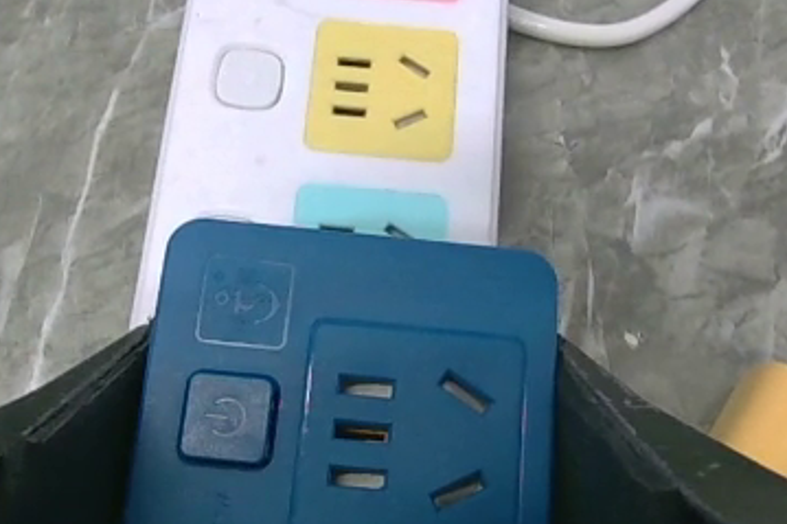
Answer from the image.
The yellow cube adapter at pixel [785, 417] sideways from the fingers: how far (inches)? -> The side offset from the fingertips to the yellow cube adapter at pixel [785, 417] works out to 3.7 inches to the right.
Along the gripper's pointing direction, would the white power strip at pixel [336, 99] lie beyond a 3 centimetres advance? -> yes
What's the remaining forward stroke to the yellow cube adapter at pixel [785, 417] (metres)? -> The approach-axis offset between the TCP and the yellow cube adapter at pixel [785, 417] is 0.011 metres.
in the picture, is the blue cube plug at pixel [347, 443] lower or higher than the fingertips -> The blue cube plug at pixel [347, 443] is lower in the picture.
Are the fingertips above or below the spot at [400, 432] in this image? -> In the image, the fingertips are above the spot at [400, 432].
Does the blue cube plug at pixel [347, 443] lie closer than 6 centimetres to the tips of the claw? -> yes
